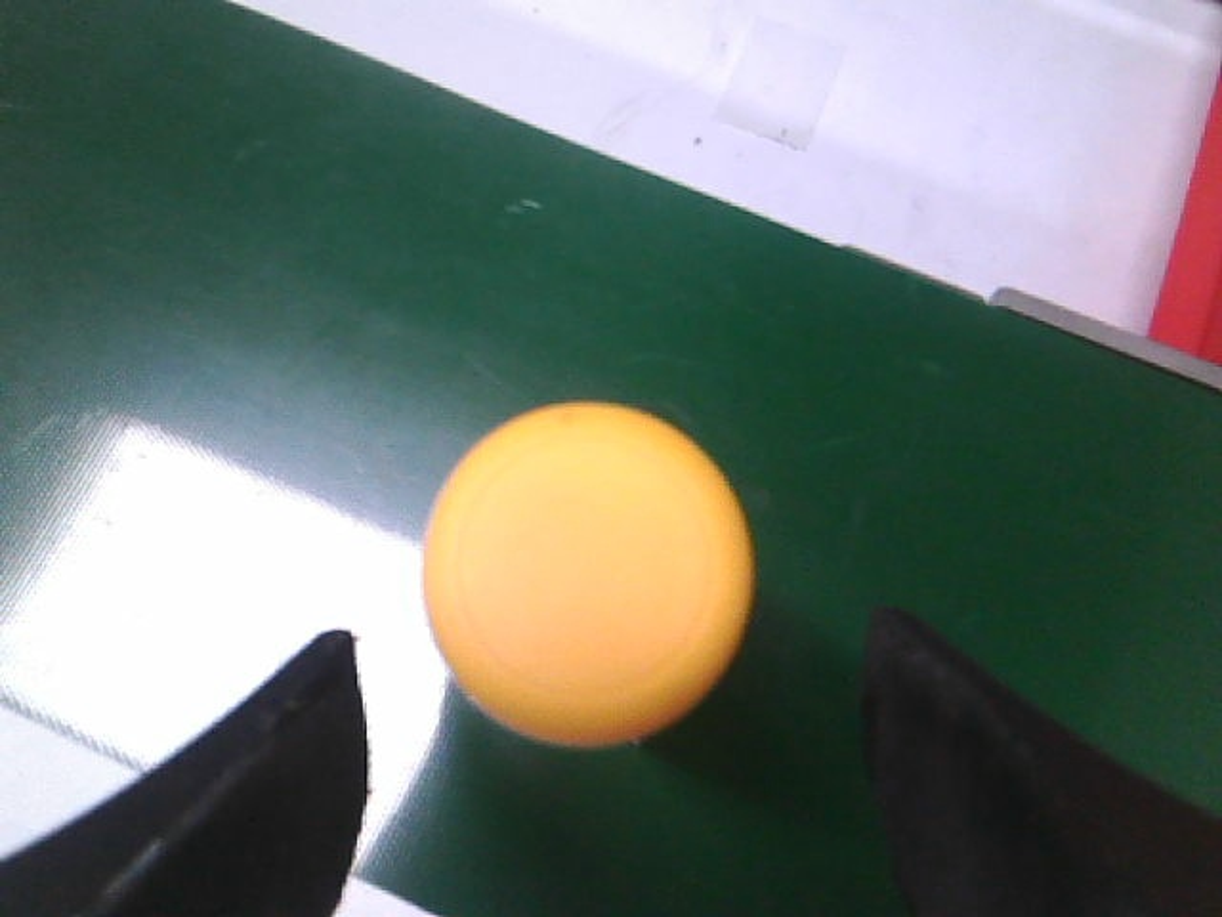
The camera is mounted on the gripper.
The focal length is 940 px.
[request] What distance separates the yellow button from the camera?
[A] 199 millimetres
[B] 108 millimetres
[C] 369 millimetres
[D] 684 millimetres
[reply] B
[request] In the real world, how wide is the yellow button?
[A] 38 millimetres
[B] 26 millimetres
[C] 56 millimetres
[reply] A
